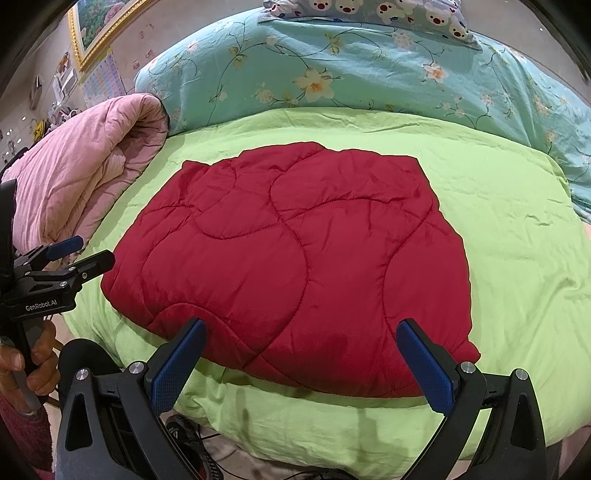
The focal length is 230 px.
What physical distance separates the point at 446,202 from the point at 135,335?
54.9cm

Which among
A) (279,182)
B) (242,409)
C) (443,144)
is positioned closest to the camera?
(242,409)

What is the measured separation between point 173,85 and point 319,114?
0.507 meters

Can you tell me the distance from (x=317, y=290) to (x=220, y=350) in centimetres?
10.7

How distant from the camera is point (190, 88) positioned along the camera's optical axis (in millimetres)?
523

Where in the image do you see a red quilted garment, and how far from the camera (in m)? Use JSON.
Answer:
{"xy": [295, 266], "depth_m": 0.189}

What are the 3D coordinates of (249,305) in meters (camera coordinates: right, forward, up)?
(-0.041, 0.178, -0.043)

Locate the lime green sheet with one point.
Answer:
[517, 240]

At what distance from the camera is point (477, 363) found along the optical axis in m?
0.160

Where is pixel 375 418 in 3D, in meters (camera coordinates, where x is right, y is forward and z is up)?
(0.069, 0.158, -0.151)

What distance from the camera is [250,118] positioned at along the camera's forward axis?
22.84 inches

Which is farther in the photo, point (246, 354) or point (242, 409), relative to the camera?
point (242, 409)

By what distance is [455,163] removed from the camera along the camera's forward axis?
1.215 feet

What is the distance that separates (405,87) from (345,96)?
0.164m

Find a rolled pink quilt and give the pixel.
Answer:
[85, 173]

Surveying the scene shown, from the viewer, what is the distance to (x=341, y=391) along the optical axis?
0.525ft

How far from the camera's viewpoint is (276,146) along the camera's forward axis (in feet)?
1.045

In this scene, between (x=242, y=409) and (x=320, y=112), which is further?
(x=320, y=112)

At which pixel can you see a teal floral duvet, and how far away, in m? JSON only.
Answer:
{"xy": [369, 66], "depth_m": 0.404}

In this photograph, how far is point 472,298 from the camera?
0.210 meters

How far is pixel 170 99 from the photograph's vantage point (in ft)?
1.828
